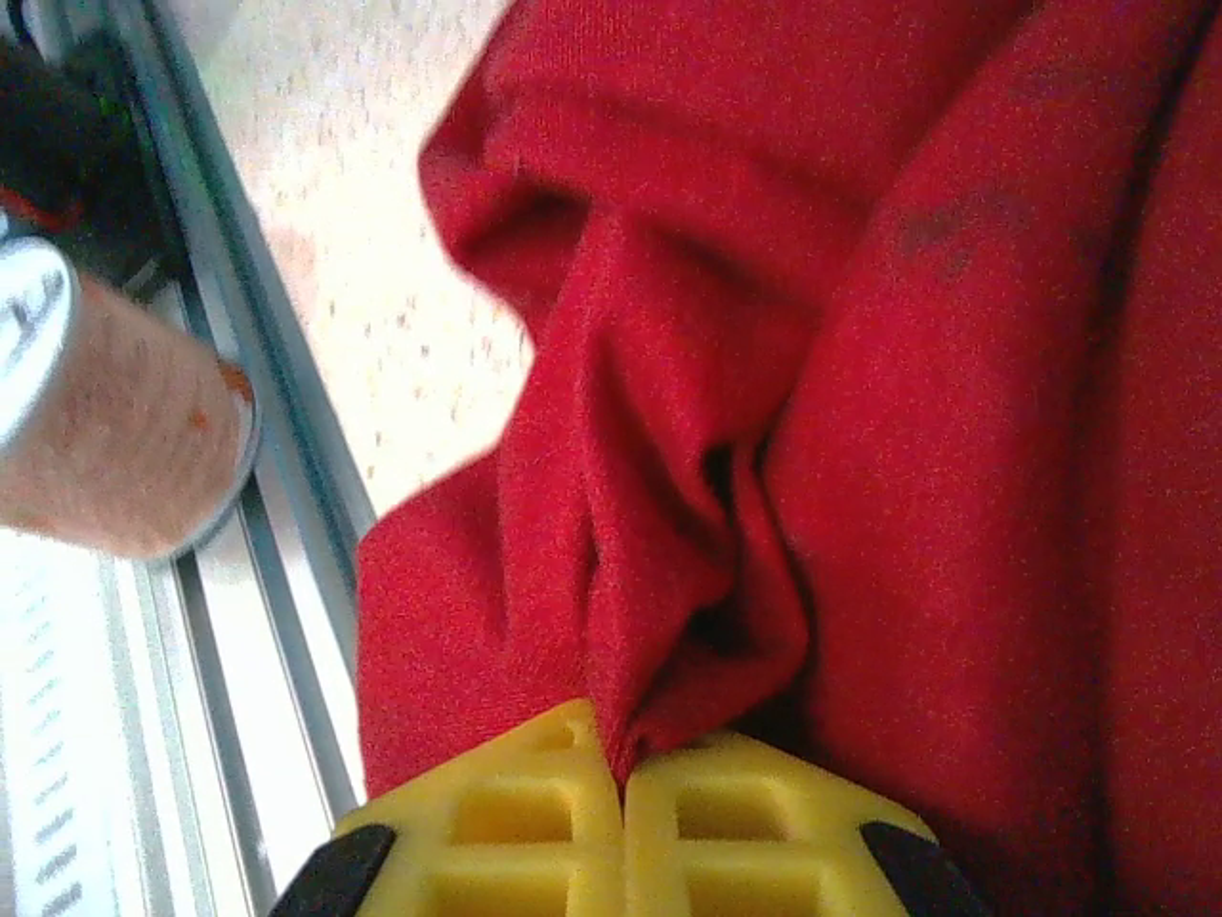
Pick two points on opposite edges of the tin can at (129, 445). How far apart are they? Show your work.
Real size ≈ 7.3 cm
Edges: (129, 302), (129, 556)
Size in the image = 556 − 302 = 254 px
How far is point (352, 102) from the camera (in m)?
0.269
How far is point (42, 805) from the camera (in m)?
0.217
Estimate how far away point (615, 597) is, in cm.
7.9
